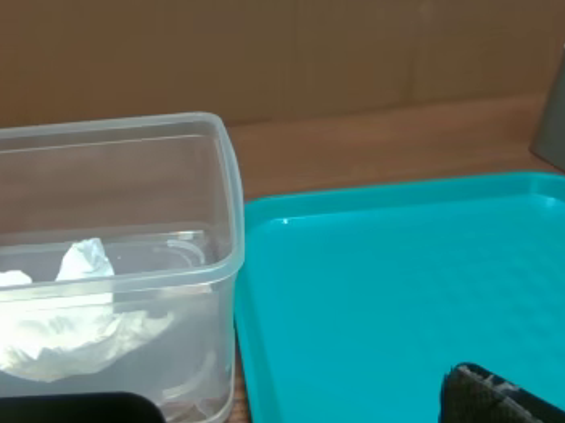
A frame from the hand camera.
What distance separates the point at (298,380) from the camera?
Options: 0.304 metres | 0.146 metres | 0.439 metres | 0.211 metres
Answer: 0.304 metres
The point at (324,330) vs the point at (530,12): is the first one nearer the camera?
Options: No | Yes
Answer: Yes
is the point at (528,298) closer than 0.2 metres to the camera
Options: No | Yes
Answer: No
the point at (488,396) or the point at (309,393) nearer to camera
Options: the point at (488,396) | the point at (309,393)
Answer: the point at (488,396)
What is the direct line distance between the point at (530,12) and the point at (298,380)?
Options: 1.074 metres | 0.379 metres | 0.759 metres | 0.537 metres
Answer: 0.537 metres
In this photo, does the point at (103,285) lie less than 0.4 metres from the point the shot was taken from?
Options: No | Yes
Answer: Yes
Tell me the distance between the point at (309,393) and the point at (324,330).
Options: 0.015 metres | 0.089 metres | 0.049 metres | 0.027 metres
Answer: 0.049 metres
Find the distance between the point at (488,396) and the point at (528,298).
Options: 0.307 metres | 0.171 metres | 0.549 metres
Answer: 0.307 metres
